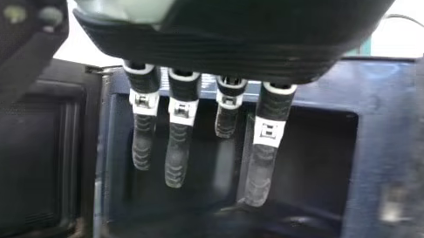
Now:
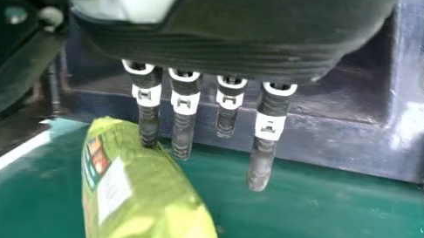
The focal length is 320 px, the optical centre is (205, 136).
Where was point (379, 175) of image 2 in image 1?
out of view
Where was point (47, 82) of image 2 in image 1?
[91, 222]
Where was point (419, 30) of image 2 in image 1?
out of view
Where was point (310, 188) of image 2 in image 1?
out of view
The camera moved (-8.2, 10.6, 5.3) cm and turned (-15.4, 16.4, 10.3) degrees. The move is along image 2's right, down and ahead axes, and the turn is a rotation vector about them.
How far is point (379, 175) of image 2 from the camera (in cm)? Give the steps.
Same point in image 1: out of view, so can't triangulate
Depth by eye: about 20.5 cm
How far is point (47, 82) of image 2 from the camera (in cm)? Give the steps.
Same point in image 1: (91, 222)
Lens distortion: too large to triangulate
Depth by eye: about 31.7 cm
